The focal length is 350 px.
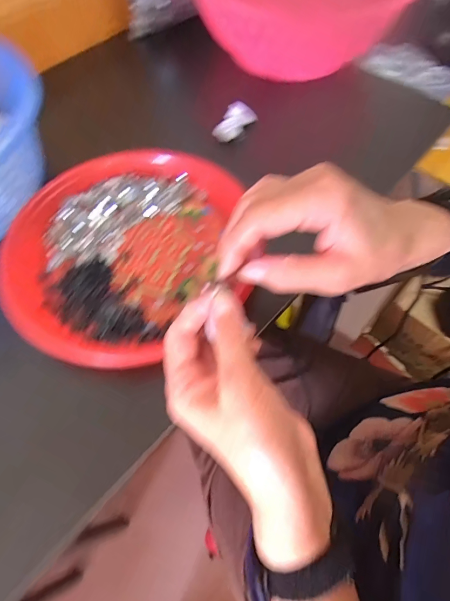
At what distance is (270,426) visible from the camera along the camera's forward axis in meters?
0.191

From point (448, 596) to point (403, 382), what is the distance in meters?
0.246

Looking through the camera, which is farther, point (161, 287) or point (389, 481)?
point (161, 287)

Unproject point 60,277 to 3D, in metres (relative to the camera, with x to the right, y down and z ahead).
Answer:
(-0.159, -0.022, 0.338)

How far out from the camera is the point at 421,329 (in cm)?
60.9

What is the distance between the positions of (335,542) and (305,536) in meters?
0.029

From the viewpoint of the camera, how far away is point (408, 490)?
0.250 metres

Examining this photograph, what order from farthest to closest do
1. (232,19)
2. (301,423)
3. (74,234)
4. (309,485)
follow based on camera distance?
(232,19), (74,234), (301,423), (309,485)

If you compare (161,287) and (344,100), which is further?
(344,100)

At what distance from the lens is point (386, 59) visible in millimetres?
790

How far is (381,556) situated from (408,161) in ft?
1.719

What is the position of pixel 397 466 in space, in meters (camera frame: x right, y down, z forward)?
(0.141, 0.135, 0.286)

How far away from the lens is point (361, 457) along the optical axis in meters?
0.323

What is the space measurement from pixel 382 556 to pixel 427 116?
51.5 centimetres

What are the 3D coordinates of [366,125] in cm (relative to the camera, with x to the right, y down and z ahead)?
(19.8, -24.4, 48.9)

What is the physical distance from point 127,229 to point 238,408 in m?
0.250

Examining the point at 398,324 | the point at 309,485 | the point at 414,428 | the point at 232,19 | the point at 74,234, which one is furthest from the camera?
the point at 398,324

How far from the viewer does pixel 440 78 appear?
761mm

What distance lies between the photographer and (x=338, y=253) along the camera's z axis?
208 millimetres

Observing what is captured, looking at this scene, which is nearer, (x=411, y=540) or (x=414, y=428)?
(x=411, y=540)

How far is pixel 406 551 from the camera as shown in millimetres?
230

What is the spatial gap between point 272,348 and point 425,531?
247 millimetres

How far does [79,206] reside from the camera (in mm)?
380
